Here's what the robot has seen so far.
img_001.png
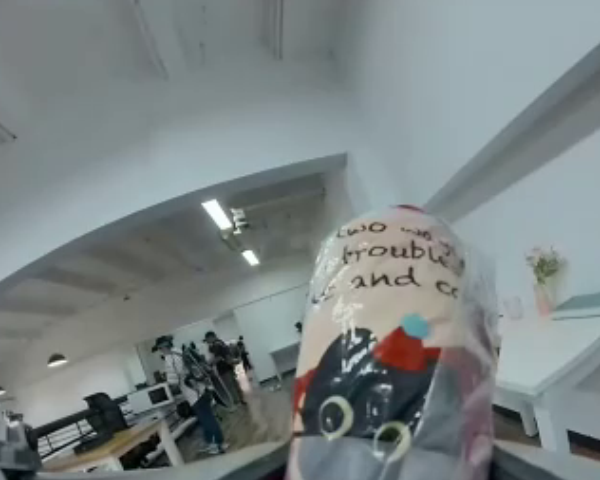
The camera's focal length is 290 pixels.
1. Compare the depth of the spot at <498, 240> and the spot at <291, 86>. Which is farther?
the spot at <291, 86>
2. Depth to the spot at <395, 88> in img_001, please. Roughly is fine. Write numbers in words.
one hundred fifty-two centimetres
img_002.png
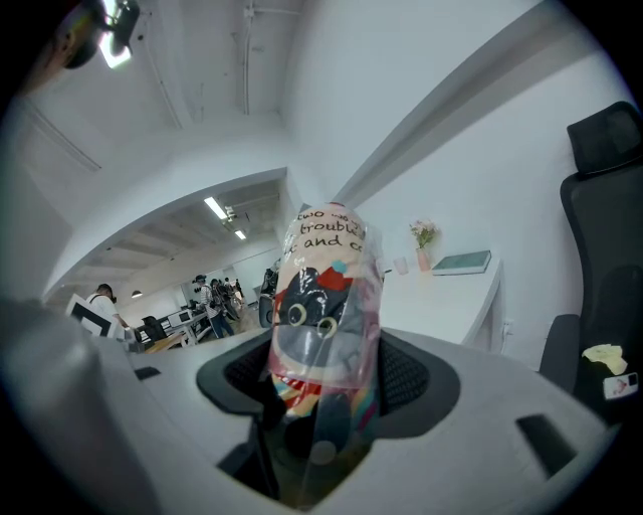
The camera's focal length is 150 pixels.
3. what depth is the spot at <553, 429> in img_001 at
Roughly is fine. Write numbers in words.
thirty-seven centimetres
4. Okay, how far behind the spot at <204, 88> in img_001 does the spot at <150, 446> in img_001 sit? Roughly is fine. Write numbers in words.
fifty-four centimetres
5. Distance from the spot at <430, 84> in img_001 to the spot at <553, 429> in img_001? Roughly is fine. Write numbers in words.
one hundred forty-four centimetres
